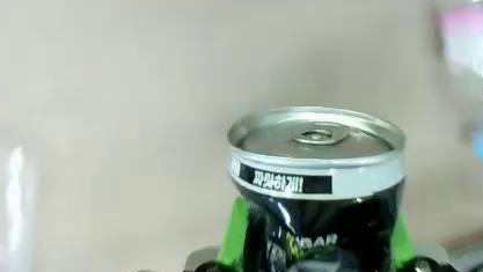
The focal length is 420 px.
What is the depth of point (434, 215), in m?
0.285
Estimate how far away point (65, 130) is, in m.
0.268
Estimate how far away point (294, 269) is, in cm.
12.3
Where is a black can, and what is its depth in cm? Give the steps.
Location: (320, 171)
Edge pixels: (248, 233), (390, 233)
Apparent size = 390 - 248 = 142 px
Actual size ~ 4.4 cm
Depth = focal length * actual size / apparent size = 420 * 4.4 / 142 = 13.0 cm
